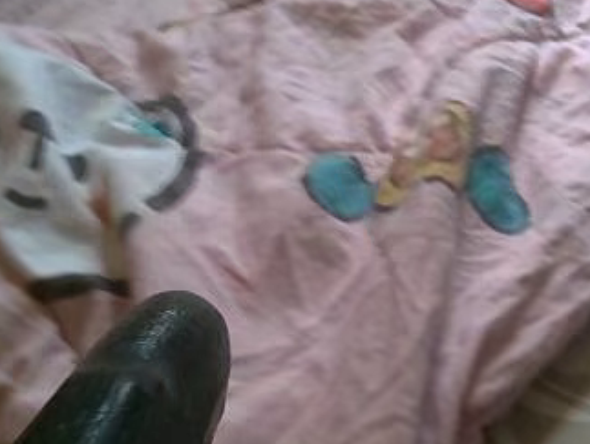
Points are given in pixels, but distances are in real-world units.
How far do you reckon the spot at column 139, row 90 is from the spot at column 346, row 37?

0.135 metres

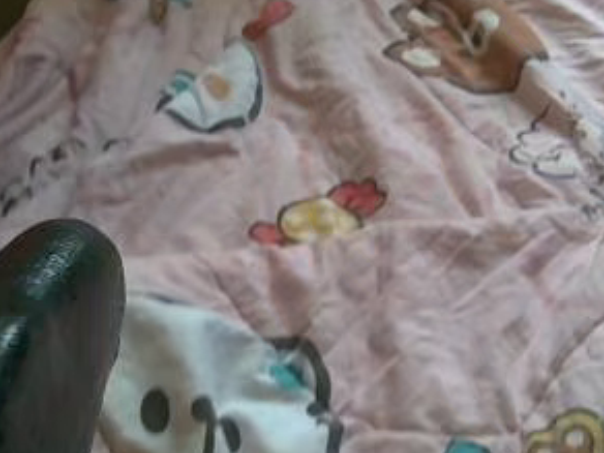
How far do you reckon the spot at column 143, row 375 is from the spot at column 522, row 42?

0.543 metres

